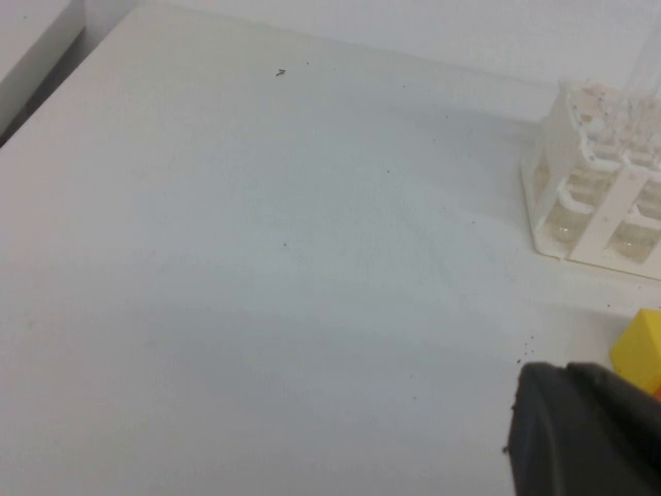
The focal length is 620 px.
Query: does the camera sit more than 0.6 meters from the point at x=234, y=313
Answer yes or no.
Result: no
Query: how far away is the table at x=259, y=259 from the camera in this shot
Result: It's 0.357 meters away.
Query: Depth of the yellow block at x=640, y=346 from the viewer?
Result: That's 0.316 meters.
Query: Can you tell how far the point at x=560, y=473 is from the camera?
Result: Estimated at 0.075 meters.
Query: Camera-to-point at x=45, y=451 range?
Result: Roughly 0.253 meters from the viewpoint.
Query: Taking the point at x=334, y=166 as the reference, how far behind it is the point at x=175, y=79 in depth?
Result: Looks like 0.078 meters.
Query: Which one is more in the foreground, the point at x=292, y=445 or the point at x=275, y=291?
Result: It's the point at x=292, y=445.
